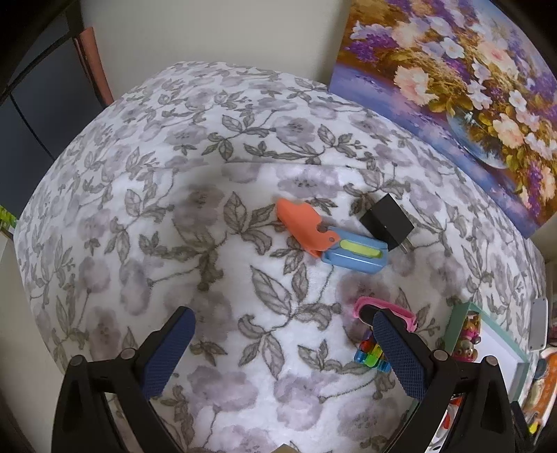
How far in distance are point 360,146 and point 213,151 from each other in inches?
8.43

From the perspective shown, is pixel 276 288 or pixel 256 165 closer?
pixel 276 288

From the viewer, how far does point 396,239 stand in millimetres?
202

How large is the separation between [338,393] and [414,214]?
23.3 centimetres

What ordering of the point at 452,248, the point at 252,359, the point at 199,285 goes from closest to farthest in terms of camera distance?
the point at 252,359 < the point at 199,285 < the point at 452,248

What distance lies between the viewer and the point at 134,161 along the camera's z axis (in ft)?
0.83

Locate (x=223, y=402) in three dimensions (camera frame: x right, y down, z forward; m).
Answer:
(-0.056, 0.149, 0.157)

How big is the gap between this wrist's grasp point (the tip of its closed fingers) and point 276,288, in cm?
7.2

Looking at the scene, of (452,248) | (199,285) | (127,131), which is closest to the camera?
(199,285)

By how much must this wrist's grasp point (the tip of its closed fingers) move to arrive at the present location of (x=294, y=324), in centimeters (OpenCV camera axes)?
(1.2, 3.9, 6.0)

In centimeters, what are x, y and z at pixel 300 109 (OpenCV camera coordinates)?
(3.1, -23.0, 30.9)

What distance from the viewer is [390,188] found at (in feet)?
0.82

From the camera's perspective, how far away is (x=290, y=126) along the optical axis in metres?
0.29

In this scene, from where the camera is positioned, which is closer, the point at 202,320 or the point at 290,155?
the point at 202,320

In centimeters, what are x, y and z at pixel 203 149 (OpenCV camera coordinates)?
(-11.0, -13.4, 26.4)

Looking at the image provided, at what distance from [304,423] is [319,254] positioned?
173 mm

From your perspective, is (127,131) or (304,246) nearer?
(304,246)

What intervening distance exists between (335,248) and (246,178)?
0.432 feet

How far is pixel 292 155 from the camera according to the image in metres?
0.27

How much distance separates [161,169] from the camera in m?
0.24

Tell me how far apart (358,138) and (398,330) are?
0.30 meters

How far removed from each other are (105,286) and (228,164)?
211 millimetres

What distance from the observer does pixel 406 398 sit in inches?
6.36

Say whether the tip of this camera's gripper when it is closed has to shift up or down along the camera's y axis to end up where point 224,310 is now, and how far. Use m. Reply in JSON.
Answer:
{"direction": "down", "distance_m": 0.027}

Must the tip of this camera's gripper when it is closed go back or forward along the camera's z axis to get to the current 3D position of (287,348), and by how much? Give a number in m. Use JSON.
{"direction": "forward", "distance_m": 0.051}

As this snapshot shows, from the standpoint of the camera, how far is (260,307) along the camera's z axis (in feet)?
0.64

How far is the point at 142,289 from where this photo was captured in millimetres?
190
